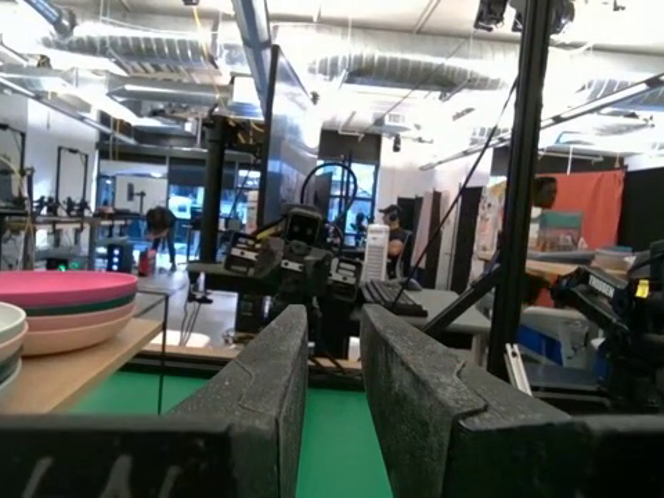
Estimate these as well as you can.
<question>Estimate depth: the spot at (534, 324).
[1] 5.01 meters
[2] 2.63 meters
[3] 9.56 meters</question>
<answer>2</answer>
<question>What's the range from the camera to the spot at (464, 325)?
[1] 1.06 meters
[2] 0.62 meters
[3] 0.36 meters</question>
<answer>1</answer>
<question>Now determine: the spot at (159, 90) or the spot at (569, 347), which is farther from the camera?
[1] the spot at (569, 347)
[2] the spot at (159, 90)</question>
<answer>2</answer>
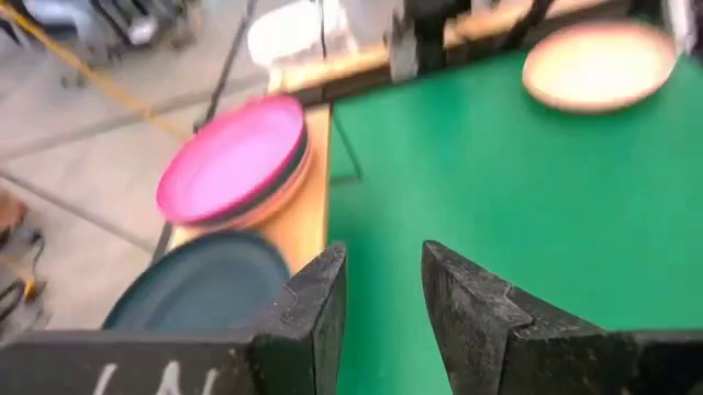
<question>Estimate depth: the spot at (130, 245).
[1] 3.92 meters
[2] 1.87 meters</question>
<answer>2</answer>
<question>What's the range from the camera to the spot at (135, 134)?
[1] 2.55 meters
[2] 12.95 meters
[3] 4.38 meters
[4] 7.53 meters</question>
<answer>1</answer>
